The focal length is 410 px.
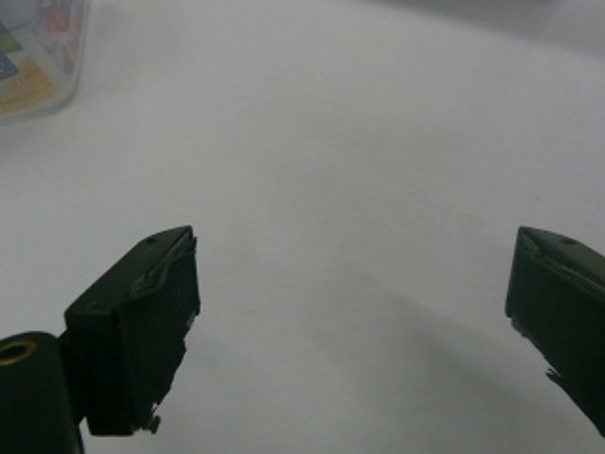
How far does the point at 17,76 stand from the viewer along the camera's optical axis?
0.18 m

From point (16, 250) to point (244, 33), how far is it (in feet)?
0.47

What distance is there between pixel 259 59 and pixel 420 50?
76mm

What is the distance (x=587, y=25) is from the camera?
0.19 m

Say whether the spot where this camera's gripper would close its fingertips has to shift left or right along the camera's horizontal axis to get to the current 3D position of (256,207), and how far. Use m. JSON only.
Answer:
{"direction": "left", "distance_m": 0.030}

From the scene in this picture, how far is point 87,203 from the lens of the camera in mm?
168

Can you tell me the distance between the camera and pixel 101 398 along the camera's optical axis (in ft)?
0.22

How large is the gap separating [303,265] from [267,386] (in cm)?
4.1

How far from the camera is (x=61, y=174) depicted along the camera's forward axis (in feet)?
0.58

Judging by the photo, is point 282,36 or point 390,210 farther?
point 282,36

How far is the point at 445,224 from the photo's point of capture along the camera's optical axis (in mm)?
145

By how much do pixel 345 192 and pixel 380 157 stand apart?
0.070 ft

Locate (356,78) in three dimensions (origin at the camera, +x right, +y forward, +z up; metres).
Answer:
(0.025, 0.185, 0.067)

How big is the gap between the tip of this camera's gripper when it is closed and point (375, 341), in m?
0.04

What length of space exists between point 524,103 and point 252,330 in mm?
143

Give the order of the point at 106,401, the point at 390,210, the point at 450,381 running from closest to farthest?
the point at 106,401
the point at 450,381
the point at 390,210

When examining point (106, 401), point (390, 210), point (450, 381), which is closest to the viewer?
point (106, 401)

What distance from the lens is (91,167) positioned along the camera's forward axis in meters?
0.18

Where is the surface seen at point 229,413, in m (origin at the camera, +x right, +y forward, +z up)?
(-0.022, 0.124, -0.056)

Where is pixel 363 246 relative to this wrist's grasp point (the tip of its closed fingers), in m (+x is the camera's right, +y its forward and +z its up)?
(0.009, 0.033, -0.001)

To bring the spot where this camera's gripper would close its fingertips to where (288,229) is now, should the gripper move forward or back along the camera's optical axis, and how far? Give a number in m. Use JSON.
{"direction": "forward", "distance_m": 0.039}

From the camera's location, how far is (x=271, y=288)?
141 millimetres

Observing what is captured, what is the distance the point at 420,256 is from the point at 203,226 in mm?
80

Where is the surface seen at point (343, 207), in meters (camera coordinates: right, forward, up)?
(0.015, 0.153, 0.007)

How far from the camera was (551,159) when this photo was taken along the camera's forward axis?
0.15 m

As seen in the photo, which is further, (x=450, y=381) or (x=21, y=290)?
(x=21, y=290)
